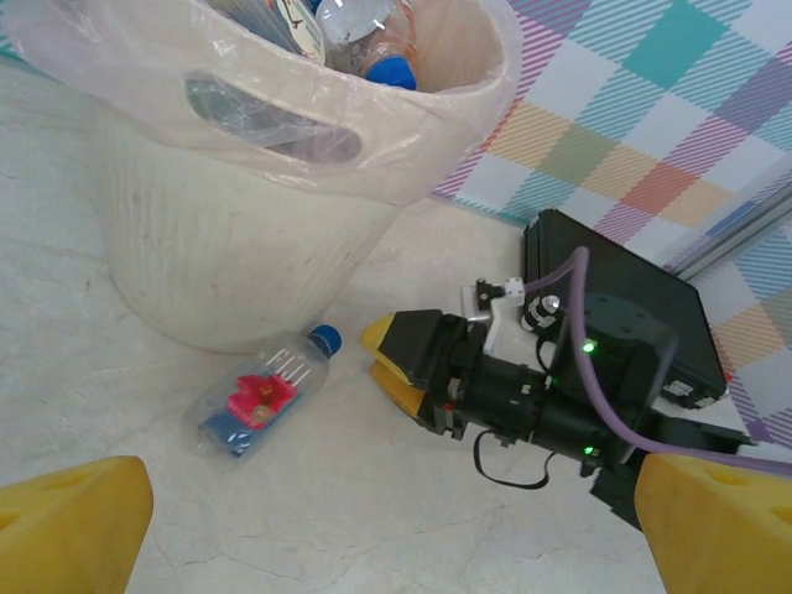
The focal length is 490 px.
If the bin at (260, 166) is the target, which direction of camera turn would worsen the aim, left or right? right
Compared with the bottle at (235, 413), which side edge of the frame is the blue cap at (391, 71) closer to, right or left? right
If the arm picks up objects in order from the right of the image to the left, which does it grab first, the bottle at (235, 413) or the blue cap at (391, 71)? the blue cap
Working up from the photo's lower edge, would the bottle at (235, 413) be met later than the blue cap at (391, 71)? no
